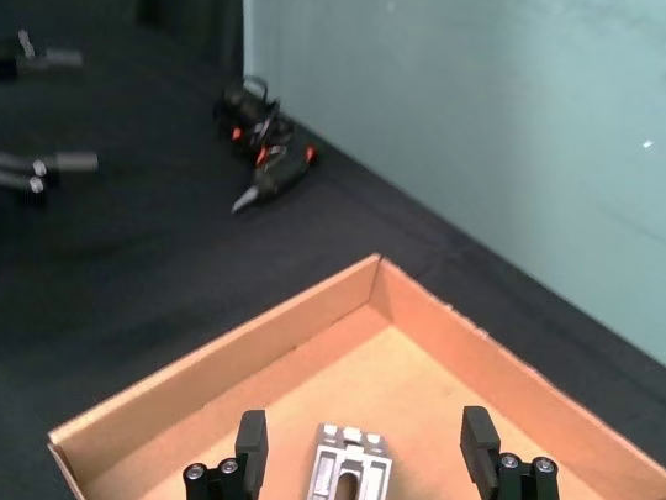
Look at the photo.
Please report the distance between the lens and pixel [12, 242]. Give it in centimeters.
32.3 cm.
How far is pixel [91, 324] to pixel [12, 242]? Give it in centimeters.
9.6 cm.
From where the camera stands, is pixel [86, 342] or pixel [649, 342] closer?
Pixel [86, 342].
